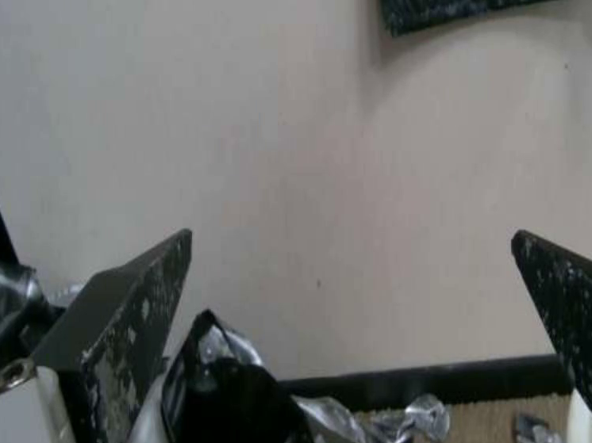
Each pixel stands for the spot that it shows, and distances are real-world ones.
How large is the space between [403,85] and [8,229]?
48.0 cm

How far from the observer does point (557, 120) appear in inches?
15.94

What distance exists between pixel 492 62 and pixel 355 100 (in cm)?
14.3

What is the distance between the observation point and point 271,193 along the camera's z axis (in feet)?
1.48

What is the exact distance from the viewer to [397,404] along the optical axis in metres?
0.54

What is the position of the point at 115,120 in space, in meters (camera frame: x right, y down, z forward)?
(-0.196, -0.082, 0.431)

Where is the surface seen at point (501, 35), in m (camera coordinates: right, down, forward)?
(0.206, -0.141, 0.380)

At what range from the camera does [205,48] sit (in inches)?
15.77

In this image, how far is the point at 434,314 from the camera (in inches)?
19.53

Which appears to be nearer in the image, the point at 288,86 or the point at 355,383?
the point at 288,86

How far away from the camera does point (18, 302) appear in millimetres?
340

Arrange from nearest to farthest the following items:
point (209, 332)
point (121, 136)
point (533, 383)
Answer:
point (209, 332) → point (121, 136) → point (533, 383)

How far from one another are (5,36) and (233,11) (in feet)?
0.77

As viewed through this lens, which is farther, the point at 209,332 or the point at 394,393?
the point at 394,393

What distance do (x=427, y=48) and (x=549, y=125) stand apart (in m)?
0.15

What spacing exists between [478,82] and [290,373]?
1.196 feet

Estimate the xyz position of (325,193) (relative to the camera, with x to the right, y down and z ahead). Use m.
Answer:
(0.035, -0.024, 0.447)

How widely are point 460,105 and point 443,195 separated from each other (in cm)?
7.9

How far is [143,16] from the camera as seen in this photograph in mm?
394

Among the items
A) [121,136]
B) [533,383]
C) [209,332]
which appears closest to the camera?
[209,332]

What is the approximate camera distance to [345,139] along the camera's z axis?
42.4 centimetres

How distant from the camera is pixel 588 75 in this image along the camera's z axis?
38.7 centimetres

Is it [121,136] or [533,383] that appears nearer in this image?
[121,136]
